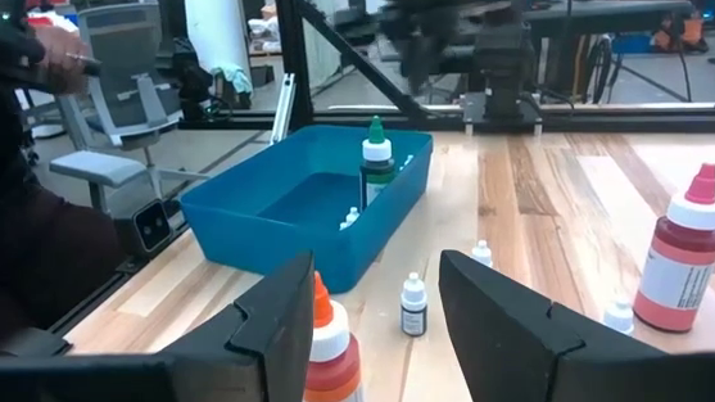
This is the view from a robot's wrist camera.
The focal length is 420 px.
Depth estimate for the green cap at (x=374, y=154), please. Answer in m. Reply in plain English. The green cap at (x=374, y=154) has a depth from the camera of 0.395 metres.
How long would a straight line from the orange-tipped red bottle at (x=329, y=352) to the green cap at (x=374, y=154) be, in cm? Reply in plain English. distance from the orange-tipped red bottle at (x=329, y=352) to the green cap at (x=374, y=154) is roughly 23.4 centimetres
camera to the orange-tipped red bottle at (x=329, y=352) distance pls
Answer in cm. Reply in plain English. The depth of the orange-tipped red bottle at (x=329, y=352) is 19.1 centimetres.
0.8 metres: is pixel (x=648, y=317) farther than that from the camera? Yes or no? No.
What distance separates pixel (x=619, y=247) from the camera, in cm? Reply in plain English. Pixel (x=619, y=247) appears at a camera distance of 39.6 centimetres.
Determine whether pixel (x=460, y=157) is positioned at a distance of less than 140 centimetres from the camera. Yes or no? Yes.
